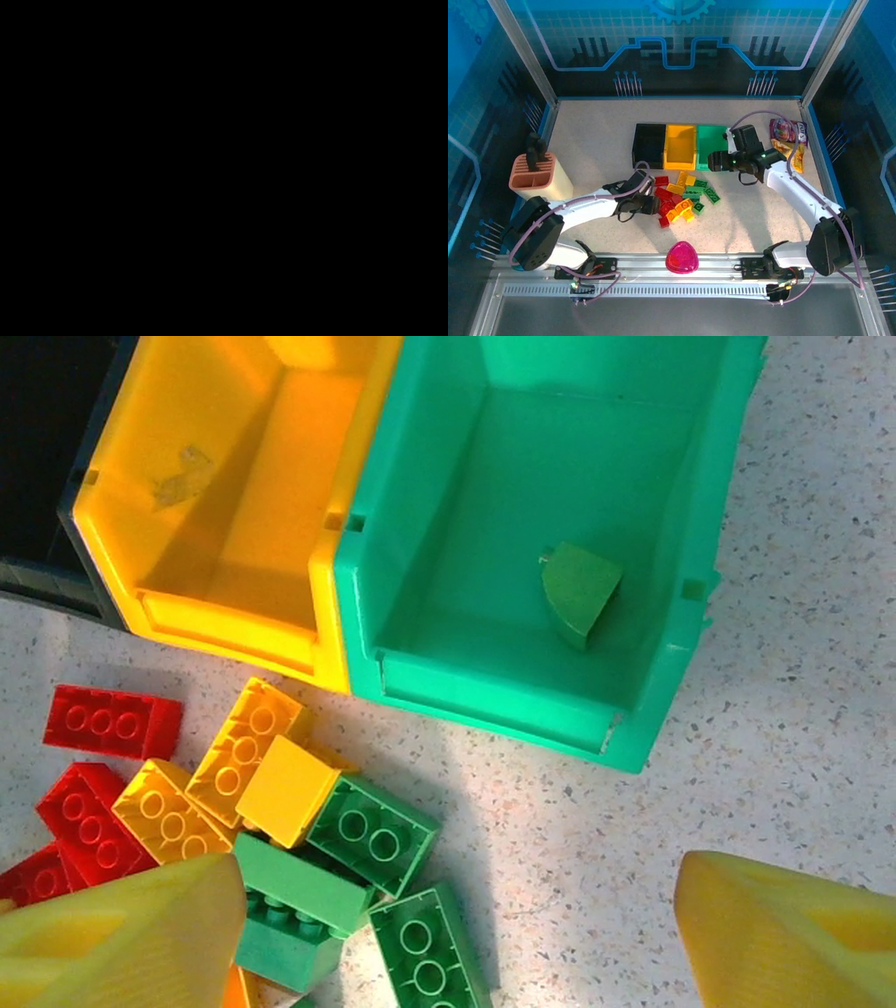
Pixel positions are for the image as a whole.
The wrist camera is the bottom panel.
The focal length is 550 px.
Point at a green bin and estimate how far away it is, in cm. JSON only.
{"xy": [490, 693], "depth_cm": 20.8}
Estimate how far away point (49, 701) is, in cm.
31.1
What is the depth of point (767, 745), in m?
0.221
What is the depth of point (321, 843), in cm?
23.5
